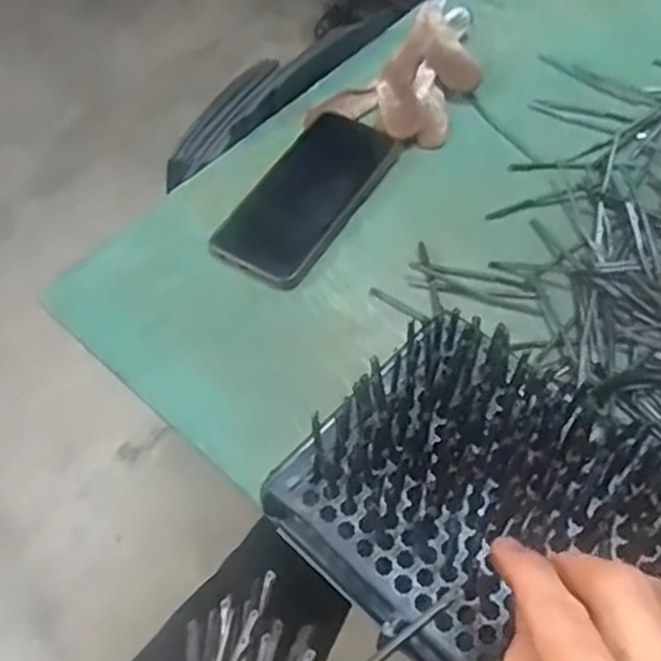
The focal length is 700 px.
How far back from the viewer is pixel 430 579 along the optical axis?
304 mm

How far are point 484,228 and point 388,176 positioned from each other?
0.09 metres

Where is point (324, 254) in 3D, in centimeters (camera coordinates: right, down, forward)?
(-0.4, -5.5, 51.3)

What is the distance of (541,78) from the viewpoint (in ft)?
2.01

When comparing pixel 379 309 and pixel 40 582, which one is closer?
pixel 379 309

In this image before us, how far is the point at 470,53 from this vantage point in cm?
60.3

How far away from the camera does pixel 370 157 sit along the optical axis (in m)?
0.56

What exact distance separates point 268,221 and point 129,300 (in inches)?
4.57

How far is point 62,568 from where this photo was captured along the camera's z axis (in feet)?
3.33

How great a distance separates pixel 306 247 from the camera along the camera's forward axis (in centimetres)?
51.3

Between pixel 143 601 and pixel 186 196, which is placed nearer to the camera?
pixel 186 196

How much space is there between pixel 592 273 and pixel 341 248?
17.6 cm

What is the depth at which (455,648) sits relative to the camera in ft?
0.94

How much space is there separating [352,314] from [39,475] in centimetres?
81.3

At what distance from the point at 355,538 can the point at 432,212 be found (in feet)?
0.94

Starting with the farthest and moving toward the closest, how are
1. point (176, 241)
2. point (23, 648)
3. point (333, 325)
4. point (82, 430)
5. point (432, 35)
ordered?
point (82, 430) > point (23, 648) > point (432, 35) > point (176, 241) > point (333, 325)

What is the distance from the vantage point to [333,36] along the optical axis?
620 millimetres

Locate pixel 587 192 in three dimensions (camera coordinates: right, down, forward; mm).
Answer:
(193, -103, 525)

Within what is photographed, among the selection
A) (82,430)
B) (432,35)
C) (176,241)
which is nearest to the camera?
(176,241)

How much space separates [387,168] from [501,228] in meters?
0.10

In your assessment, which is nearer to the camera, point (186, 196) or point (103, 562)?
point (186, 196)

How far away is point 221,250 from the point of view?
0.52m

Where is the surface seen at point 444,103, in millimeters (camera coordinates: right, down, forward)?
(95, -187, 588)
